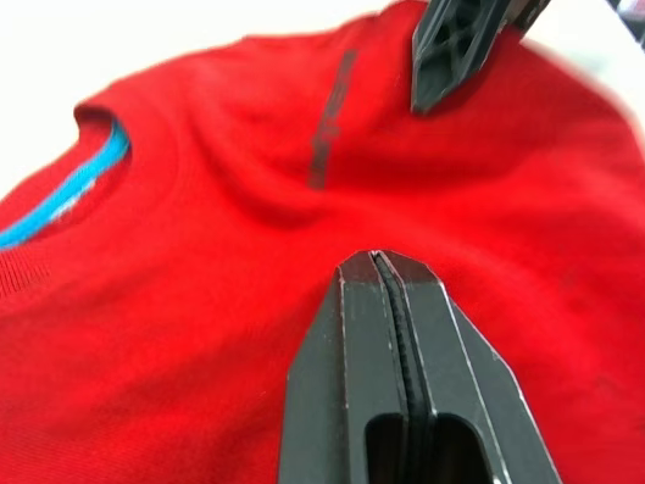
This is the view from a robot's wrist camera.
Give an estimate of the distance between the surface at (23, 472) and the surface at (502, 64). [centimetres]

16.8 cm.

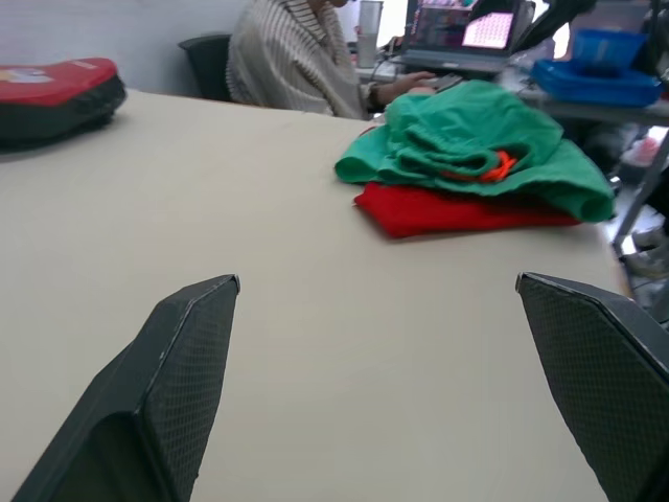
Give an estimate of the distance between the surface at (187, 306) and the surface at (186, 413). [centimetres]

1.8 cm.

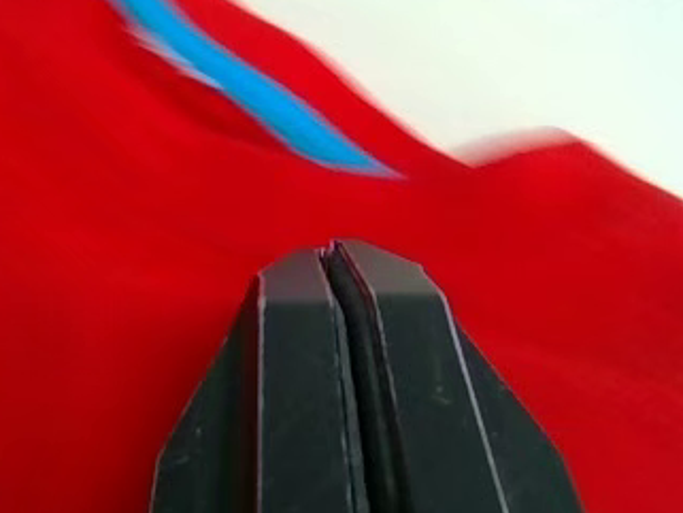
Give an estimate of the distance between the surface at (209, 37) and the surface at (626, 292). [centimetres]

8.6 cm.

